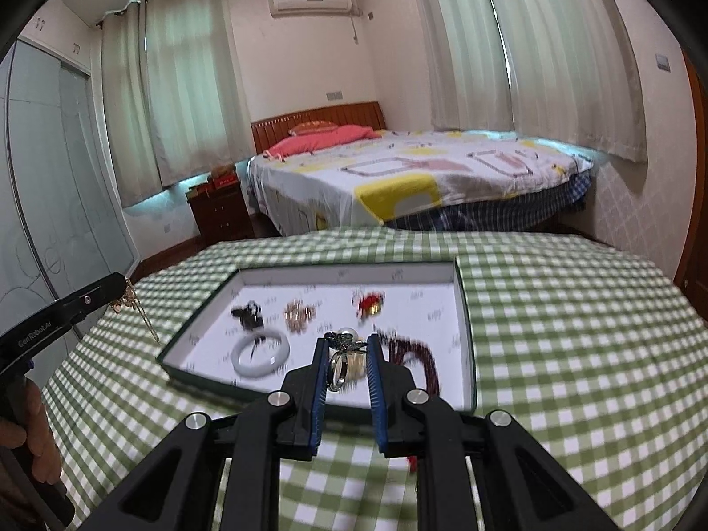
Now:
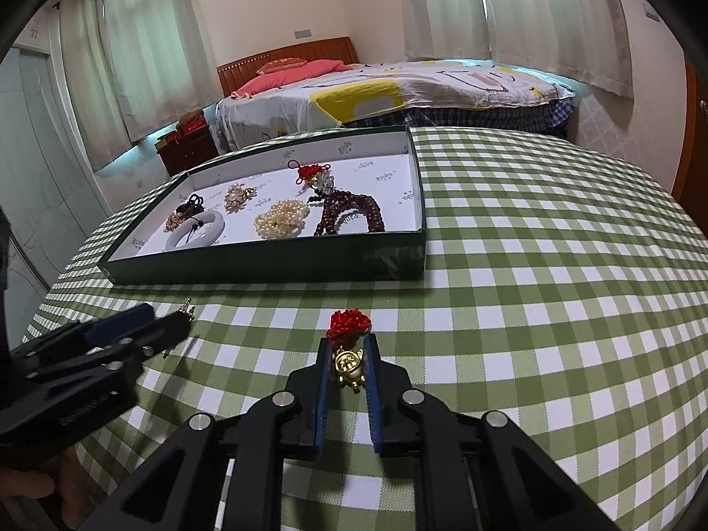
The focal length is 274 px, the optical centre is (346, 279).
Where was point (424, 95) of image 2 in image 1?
[458, 189]
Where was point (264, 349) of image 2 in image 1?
[348, 479]
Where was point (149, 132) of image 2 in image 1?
[180, 179]
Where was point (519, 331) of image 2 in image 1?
hidden
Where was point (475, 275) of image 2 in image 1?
hidden
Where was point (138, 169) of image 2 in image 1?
[167, 214]
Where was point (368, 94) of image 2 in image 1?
[408, 191]
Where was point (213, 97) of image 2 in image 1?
[246, 153]
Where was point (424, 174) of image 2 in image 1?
[467, 313]
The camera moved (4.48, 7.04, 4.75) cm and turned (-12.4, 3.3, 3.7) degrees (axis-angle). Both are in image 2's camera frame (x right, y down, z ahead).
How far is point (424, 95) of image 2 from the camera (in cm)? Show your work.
In image 1: (458, 189)
Lens distortion: too large to triangulate
Depth: about 54.7 cm
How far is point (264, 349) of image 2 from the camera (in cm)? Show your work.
In image 1: (348, 479)
Lens distortion: too large to triangulate
Depth: about 14.2 cm
